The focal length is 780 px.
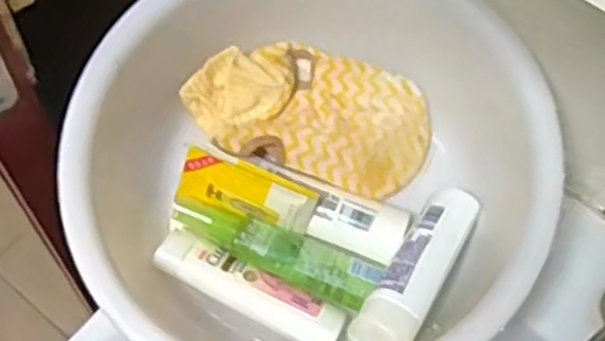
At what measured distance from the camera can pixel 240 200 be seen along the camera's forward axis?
1.839 ft

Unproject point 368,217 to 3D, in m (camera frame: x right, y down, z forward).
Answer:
(0.048, 0.034, 0.563)

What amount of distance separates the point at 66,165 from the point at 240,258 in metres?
0.136

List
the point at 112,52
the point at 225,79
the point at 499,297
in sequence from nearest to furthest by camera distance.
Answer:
the point at 499,297 → the point at 112,52 → the point at 225,79

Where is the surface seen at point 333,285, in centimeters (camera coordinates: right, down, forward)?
(2.2, 8.0, 55.1)

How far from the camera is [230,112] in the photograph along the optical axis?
596 millimetres

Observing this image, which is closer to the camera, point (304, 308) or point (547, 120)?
point (547, 120)

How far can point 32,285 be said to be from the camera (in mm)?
1480

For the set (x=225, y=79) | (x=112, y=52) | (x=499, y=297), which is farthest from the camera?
(x=225, y=79)

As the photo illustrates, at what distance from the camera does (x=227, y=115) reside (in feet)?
1.946

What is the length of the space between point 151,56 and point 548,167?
12.17 inches

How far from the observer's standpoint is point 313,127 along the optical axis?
588mm

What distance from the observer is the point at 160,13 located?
537 millimetres

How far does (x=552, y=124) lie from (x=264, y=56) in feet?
0.750

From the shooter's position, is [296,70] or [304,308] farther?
[296,70]

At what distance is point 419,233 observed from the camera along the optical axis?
537 millimetres

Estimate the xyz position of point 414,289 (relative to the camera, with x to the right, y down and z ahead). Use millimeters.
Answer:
(72, 76, 504)

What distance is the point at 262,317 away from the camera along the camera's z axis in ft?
1.771

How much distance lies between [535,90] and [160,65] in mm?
284

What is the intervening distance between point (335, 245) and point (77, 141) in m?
0.191

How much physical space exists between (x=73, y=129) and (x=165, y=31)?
4.96 inches

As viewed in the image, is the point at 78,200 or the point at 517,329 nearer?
the point at 78,200

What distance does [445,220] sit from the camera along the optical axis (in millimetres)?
547
